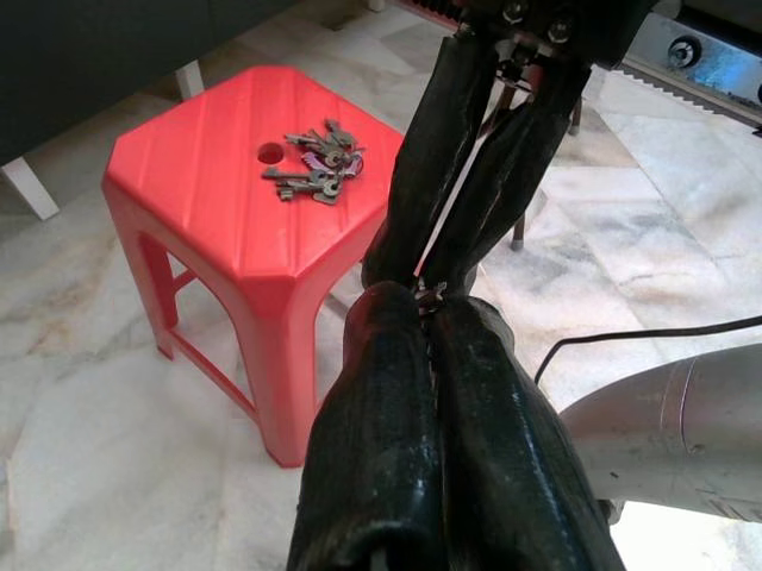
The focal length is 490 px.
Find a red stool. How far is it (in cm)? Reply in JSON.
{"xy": [237, 215], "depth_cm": 45.8}
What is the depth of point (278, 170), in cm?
48.6
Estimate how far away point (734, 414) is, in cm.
26.4
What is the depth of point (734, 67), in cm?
8.9
